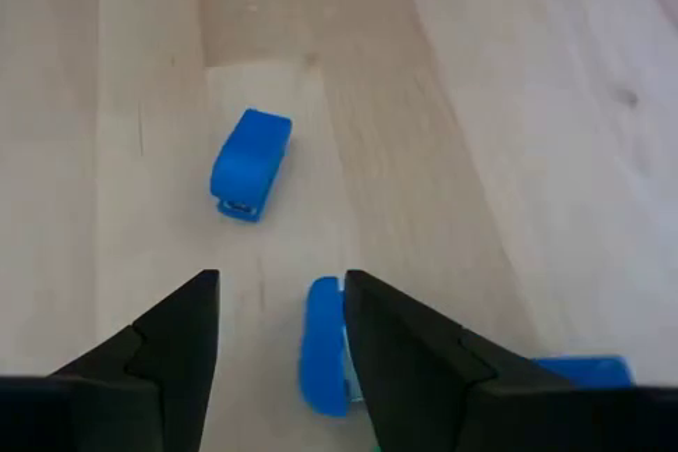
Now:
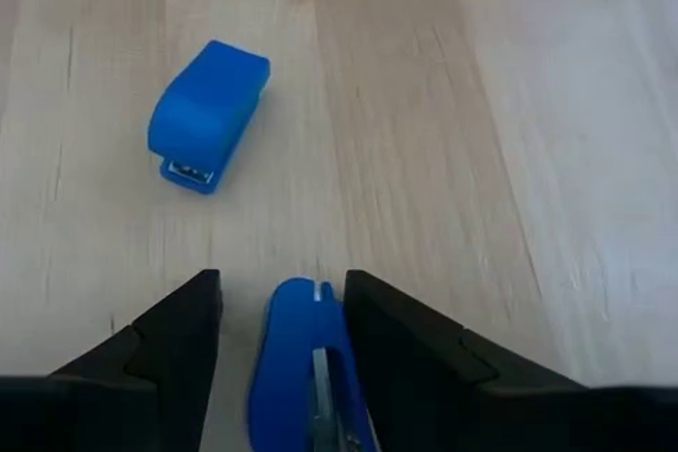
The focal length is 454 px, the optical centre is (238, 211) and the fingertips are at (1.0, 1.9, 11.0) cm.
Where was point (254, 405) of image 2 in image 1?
[302, 367]
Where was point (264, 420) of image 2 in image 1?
[310, 378]
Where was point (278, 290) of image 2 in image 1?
[313, 286]
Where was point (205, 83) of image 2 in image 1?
[246, 142]
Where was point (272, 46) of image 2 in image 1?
[292, 104]
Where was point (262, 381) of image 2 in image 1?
[307, 350]
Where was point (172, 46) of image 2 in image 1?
[216, 114]
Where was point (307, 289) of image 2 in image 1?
[333, 283]
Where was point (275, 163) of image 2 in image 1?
[302, 195]
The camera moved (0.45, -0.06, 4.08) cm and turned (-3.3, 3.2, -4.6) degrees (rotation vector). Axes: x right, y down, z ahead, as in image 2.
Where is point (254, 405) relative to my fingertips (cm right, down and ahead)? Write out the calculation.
In image 1: (302, 367)
Lens distortion: small
With the camera's turn undone = (302, 367) rotated by (3.3, -3.2, 4.6) degrees = (264, 341)
Disparity in y = 341 - 405 = -64 px
Pixels from centre = 341 - 211 = 130 px
Depth = (focal length * move down - pixels from centre * move ahead) / disparity = (454 * (-0.06) - 130 * 4.08) / (-64) = (-27.24 - 530.4) / (-64) = -557.64 / (-64) = 8.7 cm
Right of the camera = (x - centre x) * depth / focal length = (254 - 238) * 8.7 / 454 = 0.3 cm
Down from the camera = (y - centre y) * depth / focal length = (405 - 211) * 8.7 / 454 = 3.7 cm
From the fingertips = (right, down, depth) - fingertips = (0.3, 3.7, 8.7) - (1.0, 1.9, 11.0) = (-0.7, 1.8, -2.3) cm
Would the fingertips close on that exact spot? maybe
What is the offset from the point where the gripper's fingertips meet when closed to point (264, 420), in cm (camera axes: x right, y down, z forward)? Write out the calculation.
In image 1: (310, 378)
Lens distortion: small
With the camera's turn undone = (310, 378) rotated by (3.3, -3.2, 4.6) degrees = (271, 352)
Disparity in y = 352 - 420 = -68 px
Pixels from centre = 352 - 211 = 141 px
Depth = (focal length * move down - pixels from centre * move ahead) / disparity = (454 * (-0.06) - 141 * 4.08) / (-68) = (-27.24 - 575.28) / (-68) = -602.52 / (-68) = 8.9 cm
Right of the camera = (x - centre x) * depth / focal length = (264 - 238) * 8.9 / 454 = 0.5 cm
Down from the camera = (y - centre y) * depth / focal length = (420 - 211) * 8.9 / 454 = 4.1 cm
From the fingertips = (right, down, depth) - fingertips = (0.5, 4.1, 8.9) - (1.0, 1.9, 11.0) = (-0.5, 2.2, -2.1) cm
Would the fingertips close on that exact spot? maybe
